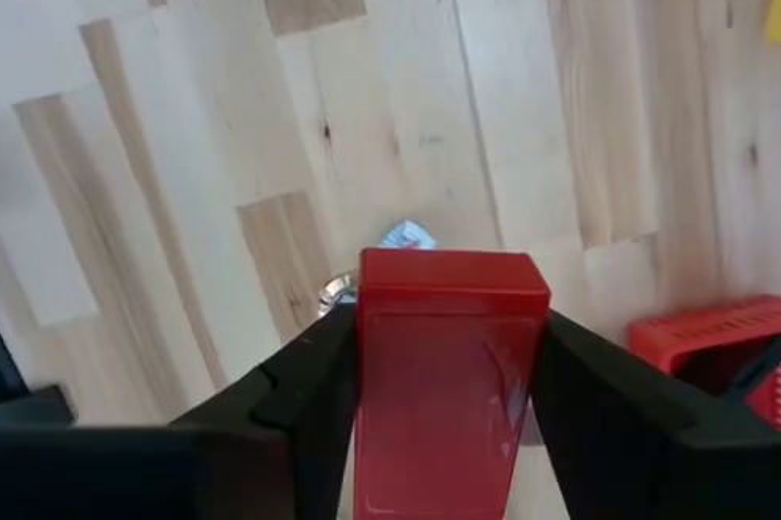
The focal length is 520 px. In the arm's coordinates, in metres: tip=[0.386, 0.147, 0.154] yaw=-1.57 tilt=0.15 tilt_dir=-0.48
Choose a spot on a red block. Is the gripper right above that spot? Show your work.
Red block: pixel (449, 369)
Spot straight below the gripper: (444, 327)
Error right in the image: about -0.002 m
Error up in the image: about -0.002 m
Image right, in the arm's axes = (cos(yaw), sin(yaw)) = (cos(-1.57), sin(-1.57)) = (0.001, -1.000)
Image up, in the arm's axes = (-sin(yaw), cos(yaw)) = (1.000, 0.001)
Move = error right * image right + error up * image up = -0.002 * (0.001, -1.000) + (-0.002) * (1.000, 0.001) = (-0.002, 0.002) m
Goal = tip + move = (0.386, 0.147) + (-0.002, 0.002) = (0.384, 0.149) m
Length of the move = sqrt((-0.002)^2 + 0.002^2) = 0.003 m
Lined up (within 0.02 m)? 0.003 < 0.02, so yes
